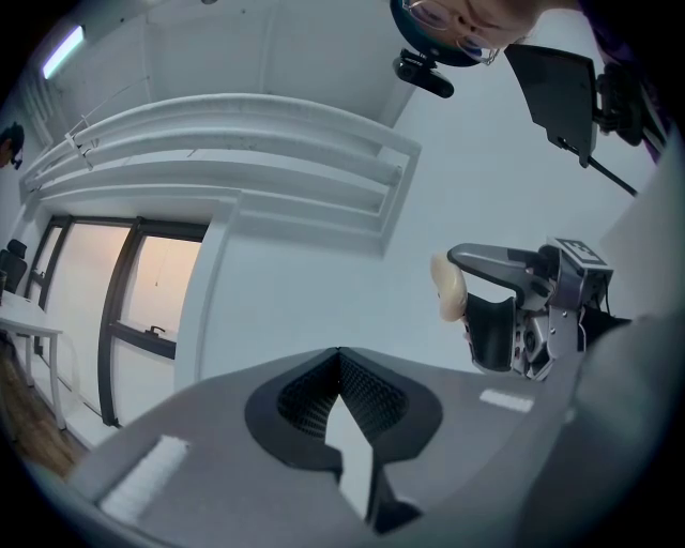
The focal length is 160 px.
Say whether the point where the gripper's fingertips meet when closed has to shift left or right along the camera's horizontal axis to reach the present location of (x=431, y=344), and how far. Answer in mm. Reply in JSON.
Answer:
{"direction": "right", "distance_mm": 358}

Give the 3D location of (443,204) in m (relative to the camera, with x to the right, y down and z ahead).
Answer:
(0.453, -0.300, 0.614)

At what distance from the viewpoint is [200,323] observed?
0.586 metres

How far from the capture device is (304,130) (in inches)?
44.99

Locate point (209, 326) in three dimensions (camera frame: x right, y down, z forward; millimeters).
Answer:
(-627, 259, 620)

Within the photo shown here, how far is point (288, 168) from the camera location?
0.898 m

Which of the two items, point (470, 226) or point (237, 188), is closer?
point (470, 226)

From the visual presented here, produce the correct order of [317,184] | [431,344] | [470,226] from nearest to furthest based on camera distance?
1. [470,226]
2. [431,344]
3. [317,184]

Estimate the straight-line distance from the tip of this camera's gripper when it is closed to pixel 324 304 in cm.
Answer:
72.8

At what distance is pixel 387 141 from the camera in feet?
2.289

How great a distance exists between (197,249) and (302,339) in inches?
38.99

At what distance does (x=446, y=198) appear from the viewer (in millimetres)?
596

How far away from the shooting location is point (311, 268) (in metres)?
0.869

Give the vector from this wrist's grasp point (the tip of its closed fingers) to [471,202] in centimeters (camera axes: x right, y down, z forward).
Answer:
(47.9, -31.5, 36.9)

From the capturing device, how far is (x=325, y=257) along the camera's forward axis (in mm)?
916

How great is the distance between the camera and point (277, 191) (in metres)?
0.978

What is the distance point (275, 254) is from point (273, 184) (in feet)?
1.750

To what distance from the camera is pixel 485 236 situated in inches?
16.66

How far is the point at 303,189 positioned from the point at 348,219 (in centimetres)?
37.8

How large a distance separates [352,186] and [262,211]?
2.010 ft

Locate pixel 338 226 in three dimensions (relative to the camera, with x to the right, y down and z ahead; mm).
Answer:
(-16, -299, 1018)

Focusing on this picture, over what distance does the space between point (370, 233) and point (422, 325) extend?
678 millimetres

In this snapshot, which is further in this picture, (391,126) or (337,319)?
(391,126)

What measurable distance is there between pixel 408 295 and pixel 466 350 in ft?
1.250

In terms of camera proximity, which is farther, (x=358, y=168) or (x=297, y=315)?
(x=358, y=168)

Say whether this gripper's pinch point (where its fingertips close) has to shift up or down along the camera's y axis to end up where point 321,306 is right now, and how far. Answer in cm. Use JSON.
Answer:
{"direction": "down", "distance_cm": 12.2}

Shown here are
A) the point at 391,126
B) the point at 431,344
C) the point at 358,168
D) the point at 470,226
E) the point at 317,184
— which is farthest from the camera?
the point at 391,126
